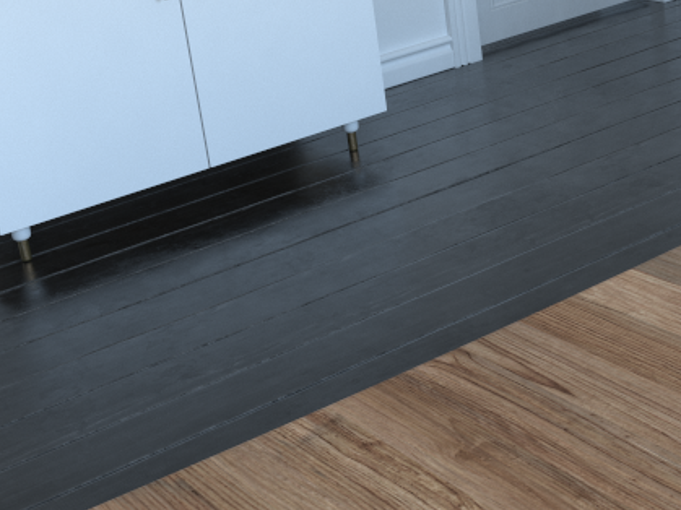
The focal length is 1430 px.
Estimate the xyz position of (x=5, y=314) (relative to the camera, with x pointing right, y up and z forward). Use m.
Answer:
(-0.80, -0.14, 3.56)

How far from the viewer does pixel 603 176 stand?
12.7ft

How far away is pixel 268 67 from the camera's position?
4020 mm

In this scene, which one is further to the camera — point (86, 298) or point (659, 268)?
point (86, 298)

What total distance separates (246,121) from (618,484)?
2925mm

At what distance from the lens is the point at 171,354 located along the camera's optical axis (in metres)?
3.22

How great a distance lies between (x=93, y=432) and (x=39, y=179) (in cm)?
100

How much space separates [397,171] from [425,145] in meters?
0.22

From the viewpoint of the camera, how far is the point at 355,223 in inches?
149

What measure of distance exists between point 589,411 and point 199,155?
276 centimetres

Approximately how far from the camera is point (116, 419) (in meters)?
2.98

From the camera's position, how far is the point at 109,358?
128 inches

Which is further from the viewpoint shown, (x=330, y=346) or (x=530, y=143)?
(x=530, y=143)

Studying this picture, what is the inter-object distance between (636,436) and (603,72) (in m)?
3.63

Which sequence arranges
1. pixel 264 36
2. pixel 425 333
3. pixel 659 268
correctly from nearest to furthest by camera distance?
pixel 659 268
pixel 425 333
pixel 264 36

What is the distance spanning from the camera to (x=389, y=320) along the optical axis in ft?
10.5

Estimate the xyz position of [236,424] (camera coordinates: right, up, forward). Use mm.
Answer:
(-202, -332, 2882)

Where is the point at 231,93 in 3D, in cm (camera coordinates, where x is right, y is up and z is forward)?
(-30, 45, 398)

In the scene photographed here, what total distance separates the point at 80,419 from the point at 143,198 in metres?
1.30

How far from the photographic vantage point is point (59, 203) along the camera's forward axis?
3.79m

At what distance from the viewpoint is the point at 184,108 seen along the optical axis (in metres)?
3.91

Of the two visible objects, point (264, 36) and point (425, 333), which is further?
point (264, 36)

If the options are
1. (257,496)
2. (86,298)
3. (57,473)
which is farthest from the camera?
(86,298)
